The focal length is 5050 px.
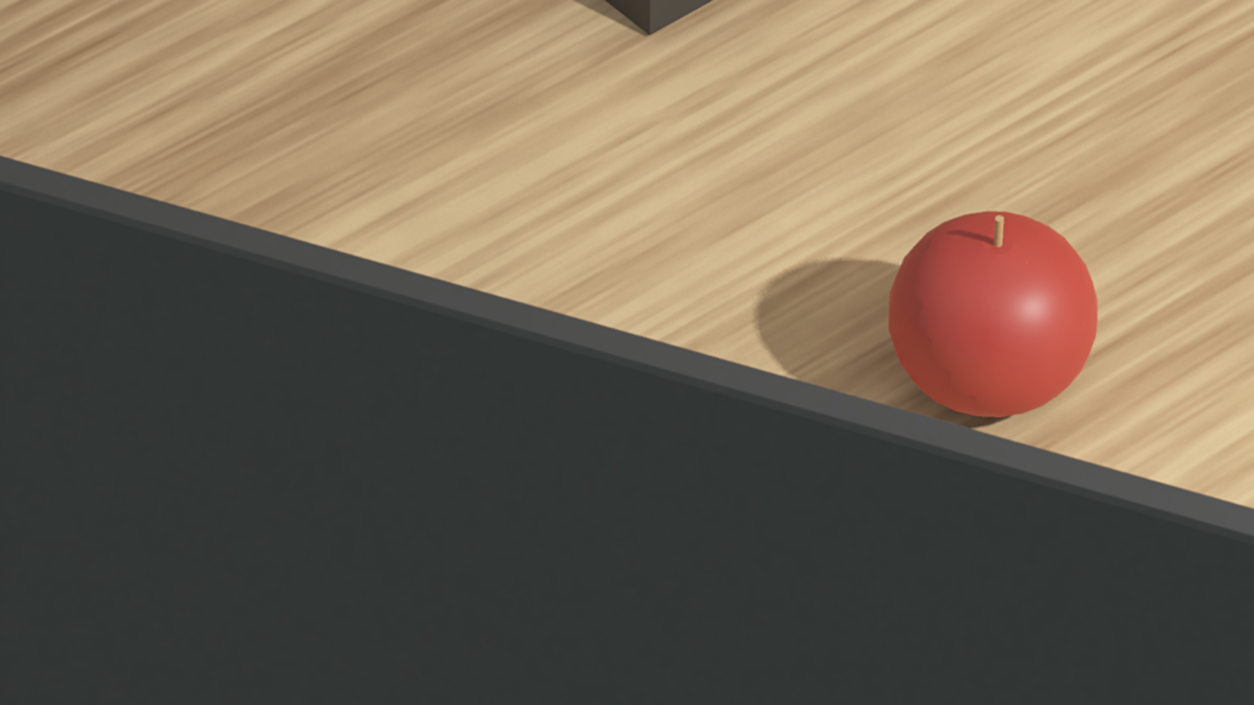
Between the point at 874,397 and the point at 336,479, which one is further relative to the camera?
the point at 874,397

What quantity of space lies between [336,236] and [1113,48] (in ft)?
0.85

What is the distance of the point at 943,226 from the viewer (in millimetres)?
1477

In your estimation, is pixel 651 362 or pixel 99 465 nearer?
pixel 651 362

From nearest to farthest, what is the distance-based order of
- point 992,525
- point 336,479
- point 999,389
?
1. point 992,525
2. point 336,479
3. point 999,389

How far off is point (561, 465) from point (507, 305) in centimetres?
3.3

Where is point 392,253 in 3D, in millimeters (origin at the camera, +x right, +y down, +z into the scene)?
(-72, -30, 1544)

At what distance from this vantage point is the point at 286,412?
91.1 centimetres

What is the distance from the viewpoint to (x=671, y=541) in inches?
35.19

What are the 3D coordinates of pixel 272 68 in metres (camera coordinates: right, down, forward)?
(-0.112, -0.090, 1.604)

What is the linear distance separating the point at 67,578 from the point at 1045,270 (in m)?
0.55

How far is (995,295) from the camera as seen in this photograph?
4.772 feet

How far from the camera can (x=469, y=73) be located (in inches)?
63.07

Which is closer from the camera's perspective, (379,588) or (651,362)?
(651,362)

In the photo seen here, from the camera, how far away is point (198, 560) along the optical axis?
0.95 metres

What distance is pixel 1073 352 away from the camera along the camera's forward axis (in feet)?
4.81

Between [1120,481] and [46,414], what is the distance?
0.21m

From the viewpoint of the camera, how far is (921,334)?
146.4cm

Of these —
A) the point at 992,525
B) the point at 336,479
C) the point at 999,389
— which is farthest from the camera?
the point at 999,389

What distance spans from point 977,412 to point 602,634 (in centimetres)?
56.8

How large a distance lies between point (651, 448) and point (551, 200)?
685 mm

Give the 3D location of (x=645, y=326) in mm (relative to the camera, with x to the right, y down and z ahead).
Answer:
(5, -8, 1521)

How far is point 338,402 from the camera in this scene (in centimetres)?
90.3
